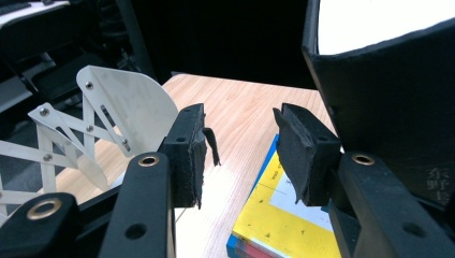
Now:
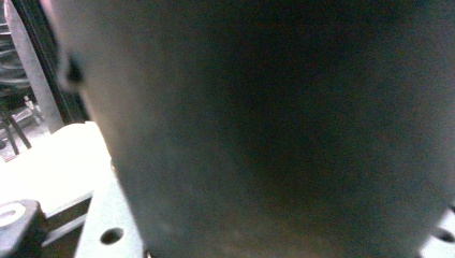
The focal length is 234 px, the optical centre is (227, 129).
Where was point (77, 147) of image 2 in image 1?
[188, 96]
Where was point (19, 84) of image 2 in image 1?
[118, 37]
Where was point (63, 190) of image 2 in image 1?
hidden
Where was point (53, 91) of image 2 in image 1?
[146, 43]
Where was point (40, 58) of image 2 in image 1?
[136, 12]
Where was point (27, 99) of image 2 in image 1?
[123, 50]
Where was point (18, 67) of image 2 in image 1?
[118, 21]
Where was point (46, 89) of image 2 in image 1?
[141, 41]
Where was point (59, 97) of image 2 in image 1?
[151, 48]
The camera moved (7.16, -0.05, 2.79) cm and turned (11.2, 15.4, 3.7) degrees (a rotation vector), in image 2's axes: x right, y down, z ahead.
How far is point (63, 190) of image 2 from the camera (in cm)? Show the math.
In image 1: hidden, so can't triangulate
Estimated depth ~ 36.0 cm
